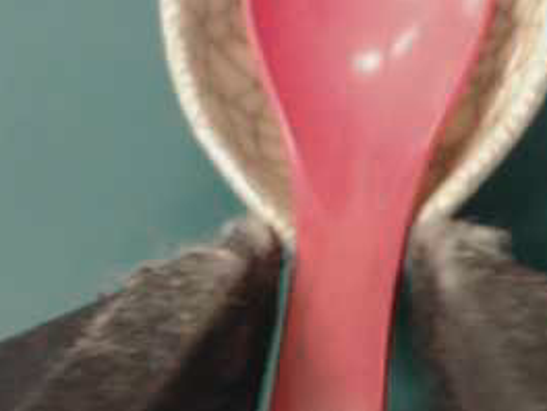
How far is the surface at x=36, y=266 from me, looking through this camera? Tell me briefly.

Close to 21.2 centimetres.

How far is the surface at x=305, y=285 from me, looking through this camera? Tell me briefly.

Close to 18.0 centimetres.

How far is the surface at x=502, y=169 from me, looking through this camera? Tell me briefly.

Close to 21.4 centimetres.

